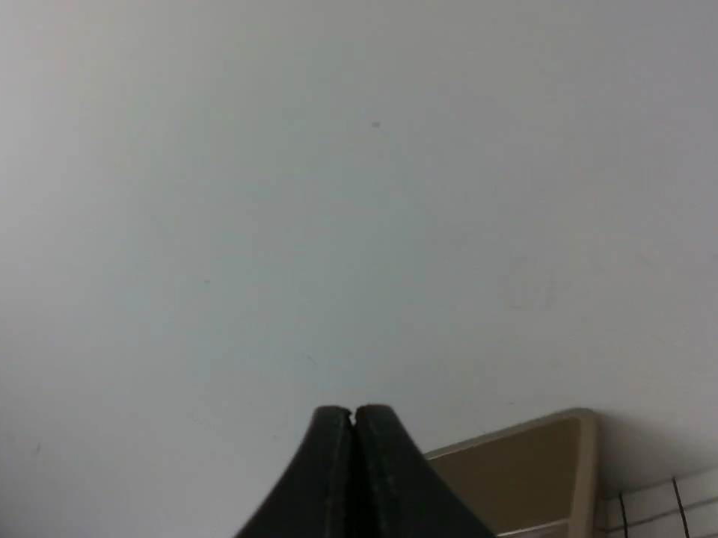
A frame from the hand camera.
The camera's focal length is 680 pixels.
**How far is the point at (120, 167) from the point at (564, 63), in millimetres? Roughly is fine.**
339

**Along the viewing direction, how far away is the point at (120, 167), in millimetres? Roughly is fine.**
538

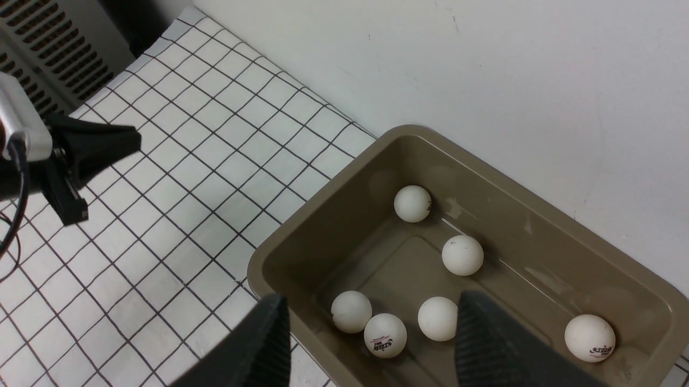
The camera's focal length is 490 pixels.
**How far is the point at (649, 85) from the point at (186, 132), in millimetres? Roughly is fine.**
553

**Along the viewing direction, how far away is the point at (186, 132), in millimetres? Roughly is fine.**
659

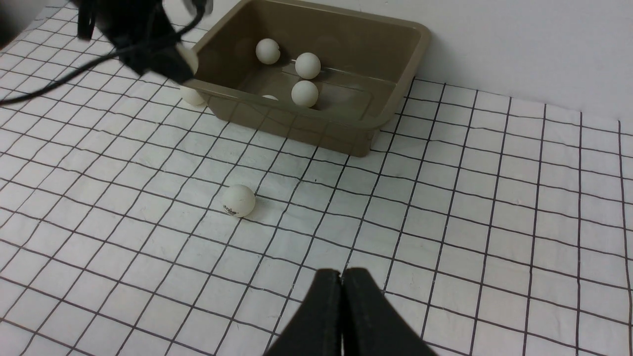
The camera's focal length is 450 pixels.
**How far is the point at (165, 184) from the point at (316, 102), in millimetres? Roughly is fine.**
250

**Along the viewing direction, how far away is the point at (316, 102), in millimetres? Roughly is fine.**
681

